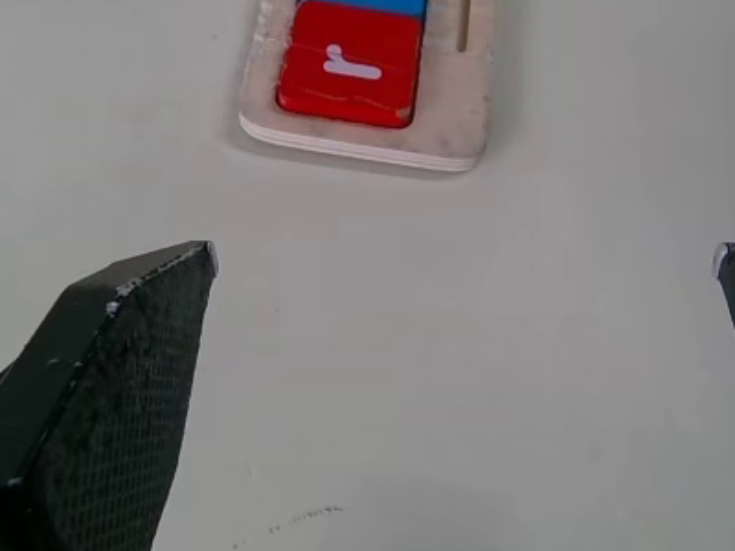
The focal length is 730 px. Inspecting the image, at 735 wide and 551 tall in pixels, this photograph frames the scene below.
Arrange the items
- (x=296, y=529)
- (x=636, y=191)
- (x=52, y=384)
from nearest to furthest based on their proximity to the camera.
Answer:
(x=52, y=384), (x=296, y=529), (x=636, y=191)

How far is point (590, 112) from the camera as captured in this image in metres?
0.179

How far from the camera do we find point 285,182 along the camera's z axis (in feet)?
0.552

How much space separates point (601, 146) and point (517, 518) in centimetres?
9.0

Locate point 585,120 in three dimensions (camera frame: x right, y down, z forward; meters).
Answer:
(0.055, -0.039, 0.178)

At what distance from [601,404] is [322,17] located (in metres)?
0.112

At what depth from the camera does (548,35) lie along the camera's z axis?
18.5cm

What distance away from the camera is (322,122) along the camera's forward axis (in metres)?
0.171

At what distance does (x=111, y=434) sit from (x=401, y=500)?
3.35 inches

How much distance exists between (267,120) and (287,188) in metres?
0.017

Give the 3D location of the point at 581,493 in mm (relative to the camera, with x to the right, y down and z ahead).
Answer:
(43, 44, 148)

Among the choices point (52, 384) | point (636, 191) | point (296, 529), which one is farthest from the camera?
point (636, 191)

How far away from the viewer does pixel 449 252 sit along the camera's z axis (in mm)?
165

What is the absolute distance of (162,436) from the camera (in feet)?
0.277

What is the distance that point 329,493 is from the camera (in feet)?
0.476

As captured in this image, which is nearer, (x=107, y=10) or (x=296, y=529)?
(x=296, y=529)

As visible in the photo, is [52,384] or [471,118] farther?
[471,118]

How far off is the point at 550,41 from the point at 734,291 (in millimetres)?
109

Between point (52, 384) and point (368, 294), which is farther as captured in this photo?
point (368, 294)

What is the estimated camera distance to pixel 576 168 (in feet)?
0.570

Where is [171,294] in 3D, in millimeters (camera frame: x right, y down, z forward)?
(-23, 2, 87)

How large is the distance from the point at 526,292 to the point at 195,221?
76 millimetres

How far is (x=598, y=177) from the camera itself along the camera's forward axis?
17.4 centimetres
